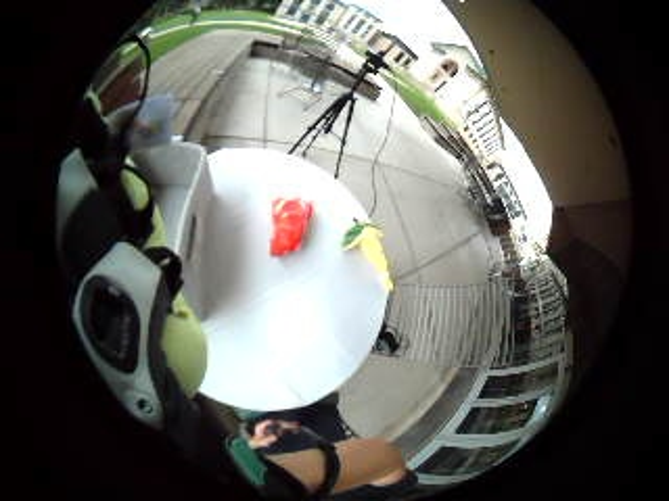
Is the point at x=281, y=184 nearer the camera than the point at x=297, y=332, or is it the reverse?
The point at x=297, y=332
How far does the point at x=249, y=180 sit from the point at x=323, y=201?
0.238 m
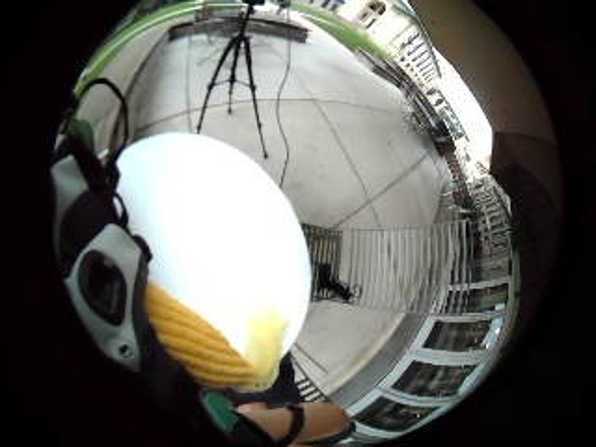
Is the point at x=241, y=136 nearer the camera than the point at x=302, y=276, or is it the reverse?
The point at x=302, y=276
How far does the point at x=293, y=159 sit from the point at x=304, y=127?
0.409 m
